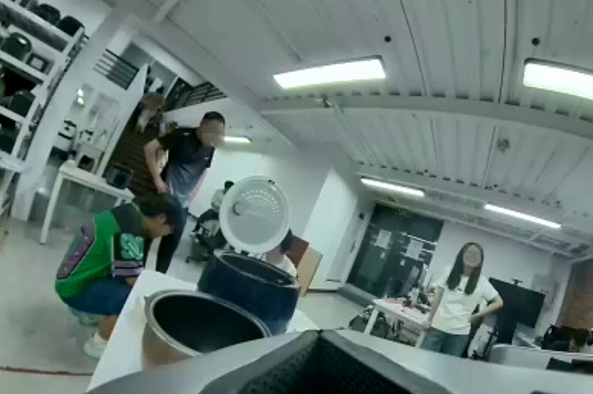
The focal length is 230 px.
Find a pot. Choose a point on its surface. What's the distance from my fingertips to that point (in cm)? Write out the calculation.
Where the fingertips would meet: at (332, 324), depth: about 11.0 cm
Pot: at (245, 281), depth: about 52.5 cm
Forward = object depth - fingertip depth = 52.5 - 11.0 = 41.5 cm
Right of the fingertips: about -17.7 cm
Down from the fingertips: about 9.8 cm
Distance = sqrt(forward^2 + right^2 + down^2) = sqrt(41.5^2 + (-17.7)^2 + 9.8^2) = 46.2 cm
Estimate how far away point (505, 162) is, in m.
2.471
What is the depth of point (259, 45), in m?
2.291
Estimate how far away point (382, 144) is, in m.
3.513
